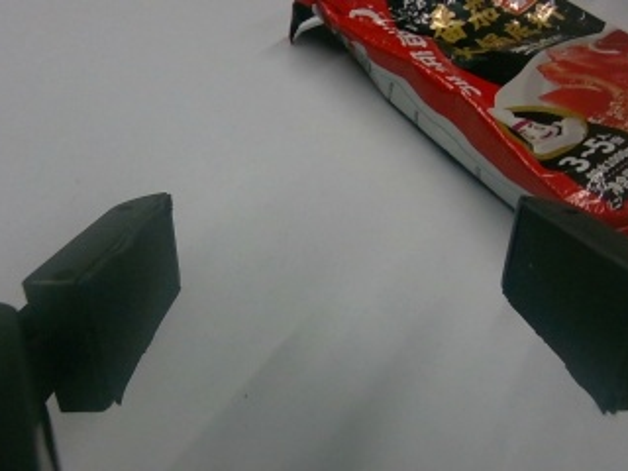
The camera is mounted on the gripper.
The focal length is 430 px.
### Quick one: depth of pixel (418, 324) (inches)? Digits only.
5.7

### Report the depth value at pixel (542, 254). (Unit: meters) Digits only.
0.086

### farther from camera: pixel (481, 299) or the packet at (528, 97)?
packet at (528, 97)

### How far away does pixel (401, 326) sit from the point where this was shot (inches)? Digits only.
5.6

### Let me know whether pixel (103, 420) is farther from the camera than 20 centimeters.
No

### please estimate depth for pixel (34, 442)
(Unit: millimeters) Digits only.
48

